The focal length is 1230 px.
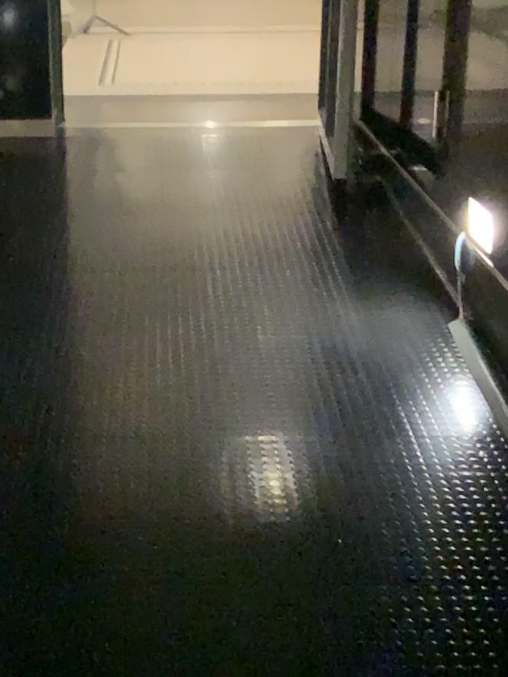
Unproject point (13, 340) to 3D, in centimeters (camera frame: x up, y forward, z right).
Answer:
(-1, 372, -73)

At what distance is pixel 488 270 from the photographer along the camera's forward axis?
362 cm

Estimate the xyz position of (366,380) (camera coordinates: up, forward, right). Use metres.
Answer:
(-0.12, 3.47, 0.31)

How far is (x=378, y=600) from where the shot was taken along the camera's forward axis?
255 centimetres

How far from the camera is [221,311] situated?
13.1 feet

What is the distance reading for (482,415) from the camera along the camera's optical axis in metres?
3.30

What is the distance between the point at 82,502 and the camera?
284 cm

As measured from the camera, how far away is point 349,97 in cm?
487

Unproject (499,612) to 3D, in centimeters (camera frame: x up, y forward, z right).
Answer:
(-54, 252, 48)

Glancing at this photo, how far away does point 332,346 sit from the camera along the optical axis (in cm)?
370

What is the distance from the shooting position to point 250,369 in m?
3.55

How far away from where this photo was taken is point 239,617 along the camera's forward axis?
248cm
